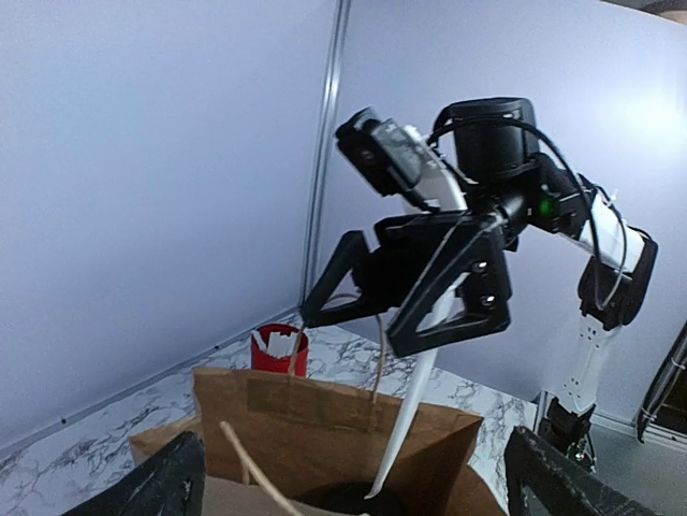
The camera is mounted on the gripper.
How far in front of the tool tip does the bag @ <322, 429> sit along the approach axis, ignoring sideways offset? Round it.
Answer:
That'd be 6 inches.
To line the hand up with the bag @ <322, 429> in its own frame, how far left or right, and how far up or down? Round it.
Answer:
You'd move 1 inch left and 7 inches down.
